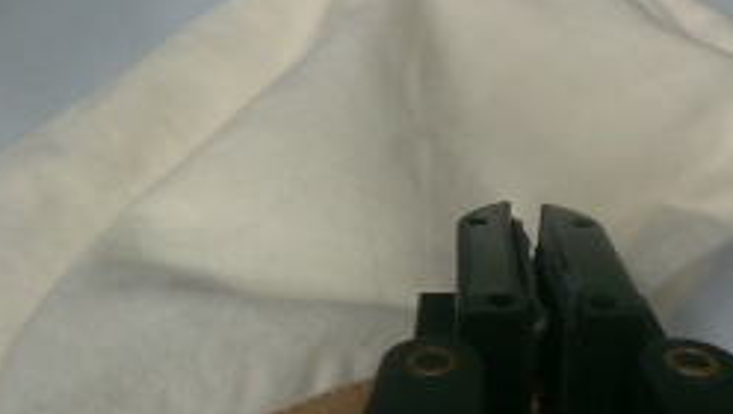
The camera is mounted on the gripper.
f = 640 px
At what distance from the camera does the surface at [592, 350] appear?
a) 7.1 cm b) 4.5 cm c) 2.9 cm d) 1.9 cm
a)
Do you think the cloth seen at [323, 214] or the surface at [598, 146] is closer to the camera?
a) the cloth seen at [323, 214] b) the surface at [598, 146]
a)
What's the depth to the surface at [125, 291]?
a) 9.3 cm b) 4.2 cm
a)
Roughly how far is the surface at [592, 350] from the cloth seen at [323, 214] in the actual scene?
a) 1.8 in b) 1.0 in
a)
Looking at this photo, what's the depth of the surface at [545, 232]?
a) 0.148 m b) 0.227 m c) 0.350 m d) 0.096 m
d)
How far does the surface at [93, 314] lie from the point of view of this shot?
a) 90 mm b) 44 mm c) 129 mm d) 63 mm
a)
